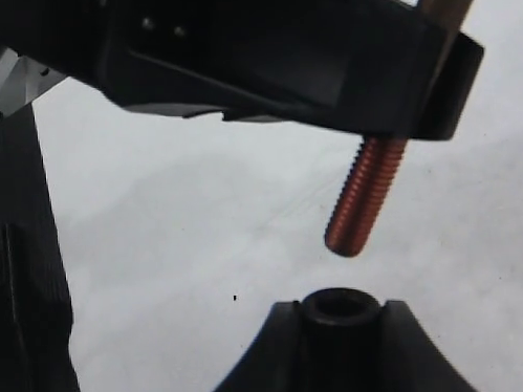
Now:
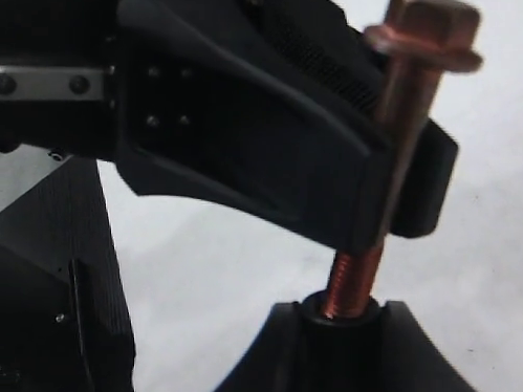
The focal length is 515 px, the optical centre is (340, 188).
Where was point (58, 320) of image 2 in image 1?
out of view
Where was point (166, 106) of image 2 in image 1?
moved
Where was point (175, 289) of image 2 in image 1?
[118, 256]
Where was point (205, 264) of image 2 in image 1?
[151, 231]
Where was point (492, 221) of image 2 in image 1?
[444, 195]
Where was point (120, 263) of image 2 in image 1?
[58, 229]
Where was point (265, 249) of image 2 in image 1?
[215, 218]
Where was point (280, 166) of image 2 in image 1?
moved
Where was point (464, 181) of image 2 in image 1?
[419, 156]
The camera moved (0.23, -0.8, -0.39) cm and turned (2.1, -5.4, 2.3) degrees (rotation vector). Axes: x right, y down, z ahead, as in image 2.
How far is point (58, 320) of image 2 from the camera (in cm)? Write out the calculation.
In image 1: out of view, so can't triangulate
Depth by eye ~ 46.4 cm
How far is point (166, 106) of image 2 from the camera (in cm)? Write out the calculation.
In image 1: it moved, so can't triangulate
Depth by eye ~ 11.6 cm
